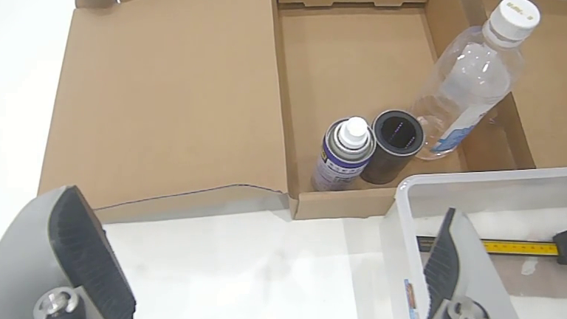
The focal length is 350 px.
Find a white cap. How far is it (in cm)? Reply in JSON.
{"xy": [514, 17], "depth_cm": 23.6}
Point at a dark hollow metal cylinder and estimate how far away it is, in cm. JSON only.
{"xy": [399, 136], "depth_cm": 34.0}
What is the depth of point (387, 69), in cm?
44.0
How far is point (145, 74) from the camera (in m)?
0.404
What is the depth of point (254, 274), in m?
0.354
